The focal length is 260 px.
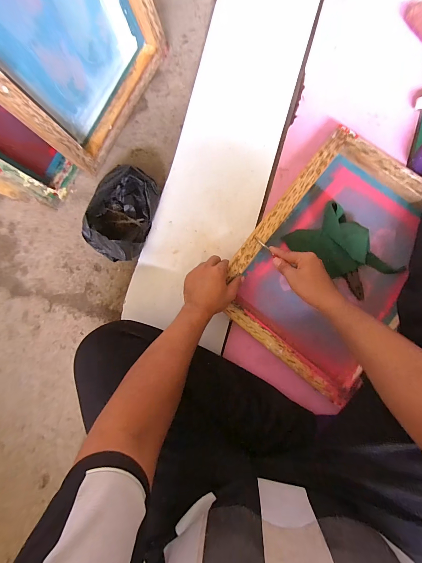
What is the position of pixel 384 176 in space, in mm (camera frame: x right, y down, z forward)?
(358, -217, 546)

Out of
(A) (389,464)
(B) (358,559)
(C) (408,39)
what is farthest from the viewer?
(C) (408,39)

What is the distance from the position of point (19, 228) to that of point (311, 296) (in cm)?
68.5

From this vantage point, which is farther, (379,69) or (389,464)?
(379,69)

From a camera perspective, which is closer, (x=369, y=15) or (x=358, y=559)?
(x=358, y=559)

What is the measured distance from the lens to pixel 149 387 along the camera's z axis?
350 millimetres

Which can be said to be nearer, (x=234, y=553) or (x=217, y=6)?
(x=234, y=553)

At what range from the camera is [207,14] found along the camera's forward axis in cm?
63.9

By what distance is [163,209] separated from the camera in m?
0.609

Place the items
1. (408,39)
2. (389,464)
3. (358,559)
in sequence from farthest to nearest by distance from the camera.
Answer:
(408,39) > (389,464) > (358,559)

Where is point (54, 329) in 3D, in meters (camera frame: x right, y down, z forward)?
(-0.368, 0.114, 0.624)

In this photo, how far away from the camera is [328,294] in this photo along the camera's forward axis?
423mm

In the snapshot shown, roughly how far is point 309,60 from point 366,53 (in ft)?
0.401

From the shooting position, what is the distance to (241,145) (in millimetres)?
602

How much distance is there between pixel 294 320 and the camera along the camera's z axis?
1.859 ft

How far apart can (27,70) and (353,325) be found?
0.658 metres

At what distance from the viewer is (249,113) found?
60.9cm

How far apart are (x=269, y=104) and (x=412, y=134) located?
12.27 inches

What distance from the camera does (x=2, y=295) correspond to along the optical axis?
0.632 m

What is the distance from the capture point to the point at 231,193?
0.604 m

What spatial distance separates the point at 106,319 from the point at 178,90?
572mm

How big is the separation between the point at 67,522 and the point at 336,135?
716 mm

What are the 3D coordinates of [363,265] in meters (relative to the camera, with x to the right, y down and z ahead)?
(0.317, -0.033, 0.550)
